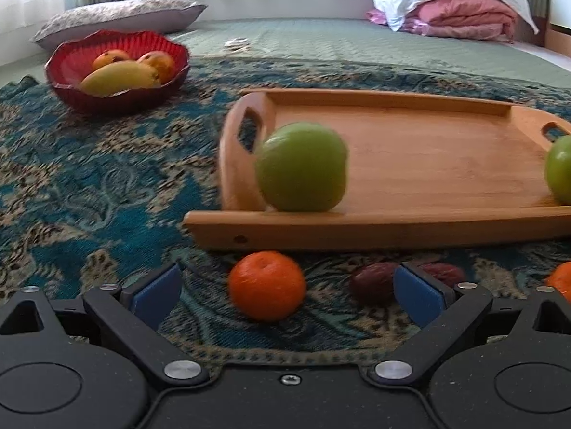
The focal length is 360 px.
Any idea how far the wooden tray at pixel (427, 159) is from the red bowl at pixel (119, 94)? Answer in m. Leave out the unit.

0.351

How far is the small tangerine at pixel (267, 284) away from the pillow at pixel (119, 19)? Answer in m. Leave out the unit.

1.295

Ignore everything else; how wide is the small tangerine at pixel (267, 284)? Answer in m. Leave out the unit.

0.036

